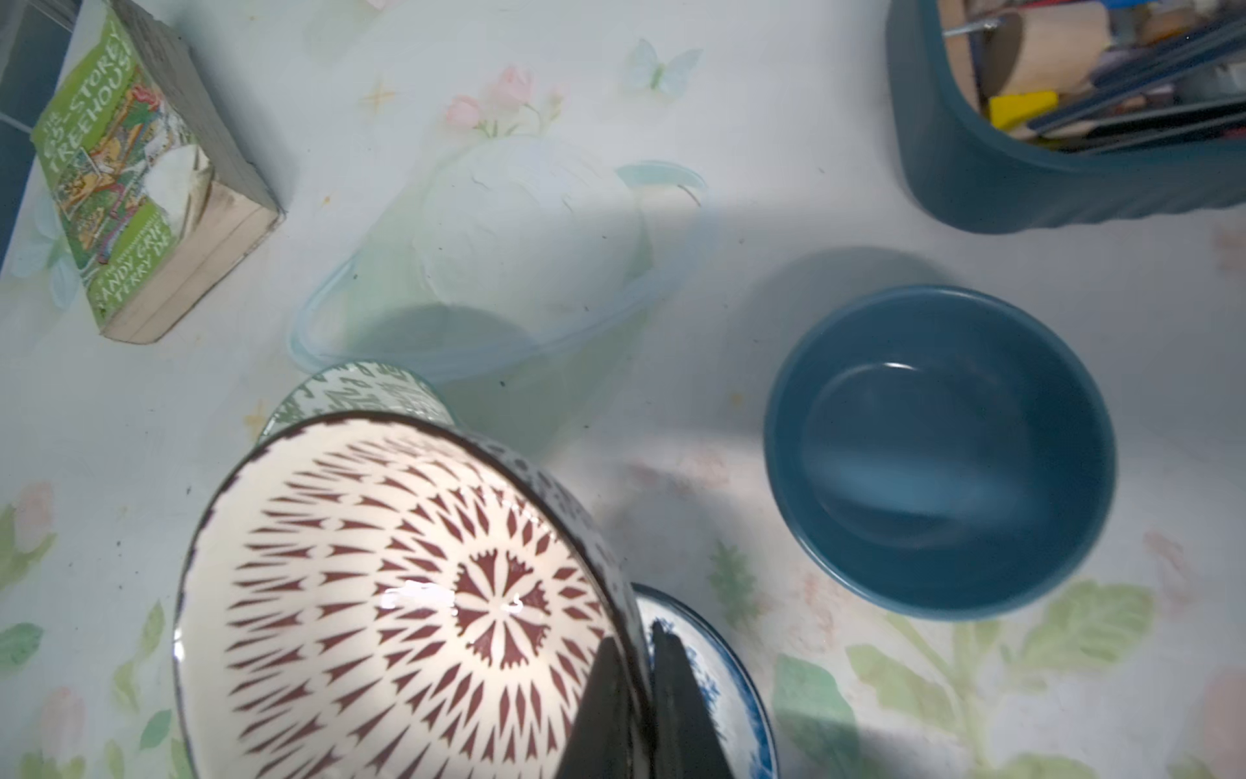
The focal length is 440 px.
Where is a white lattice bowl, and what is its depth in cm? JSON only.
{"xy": [409, 593], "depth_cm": 13.4}
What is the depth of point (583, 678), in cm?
12.0
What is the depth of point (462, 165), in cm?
28.5
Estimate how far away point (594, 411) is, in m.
0.24
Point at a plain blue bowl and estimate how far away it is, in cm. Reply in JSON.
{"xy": [941, 447], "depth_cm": 19.8}
